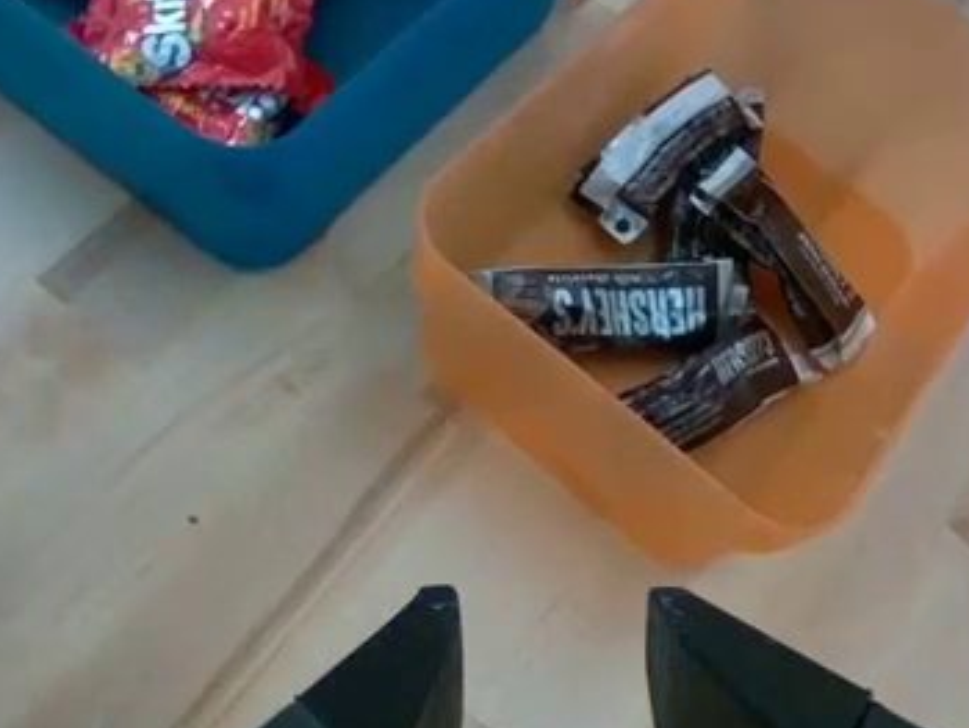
the blue bin at x=422, y=20 gripper-relative location: Left by 2.5 centimetres, up by 8.6 centimetres, forward by 16.3 centimetres.
fingertip plane to the orange bin at x=926, y=139: 22.8 centimetres.
finger alignment to the orange bin at x=926, y=139: Right by 14.3 centimetres, up by 5.7 centimetres.
